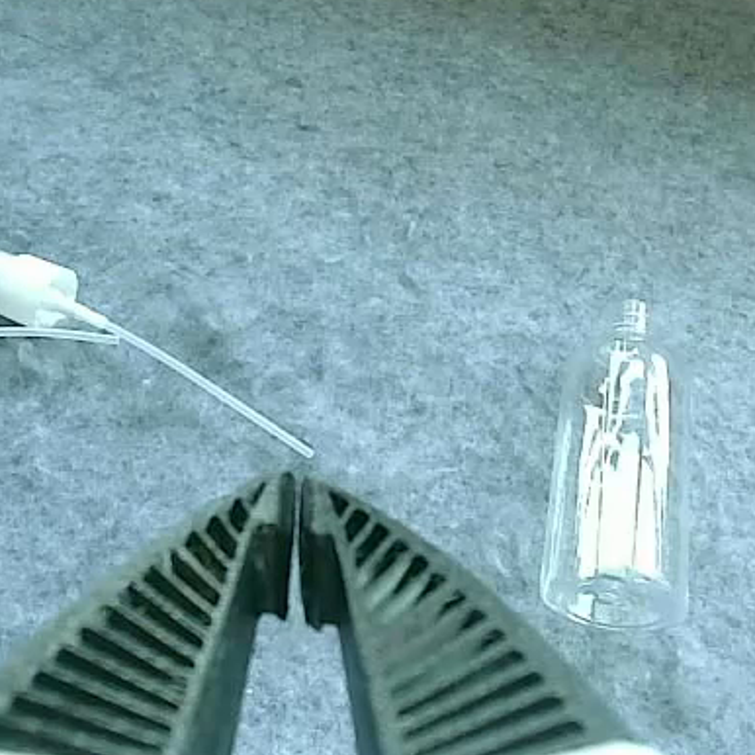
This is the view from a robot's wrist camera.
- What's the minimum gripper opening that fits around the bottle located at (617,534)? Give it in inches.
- 1.8 inches.
